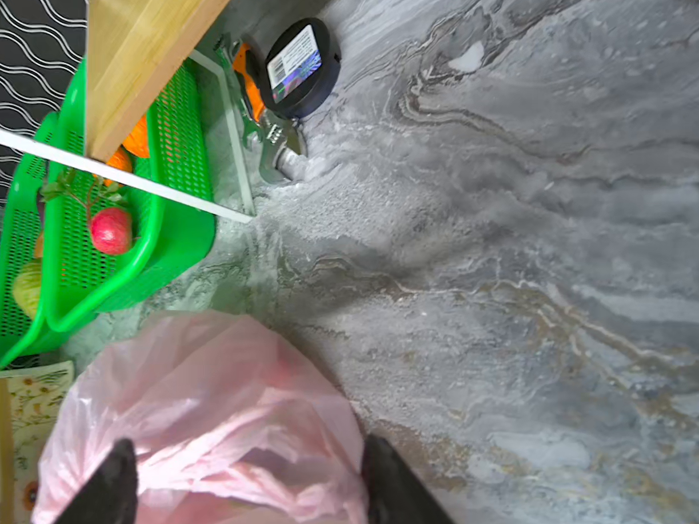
| pixel <494, 376> distance from lens (inches) | 9.5 |
| deeper of pixel <540, 396> and pixel <250, 275> | pixel <250, 275> |
| pixel <368, 41>–pixel <277, 56> distance (inches) | 3.4 |
| pixel <230, 109>/pixel <368, 41> farther from lens | pixel <230, 109> |
| closer one (pixel <277, 56>, pixel <512, 492>) | pixel <512, 492> |
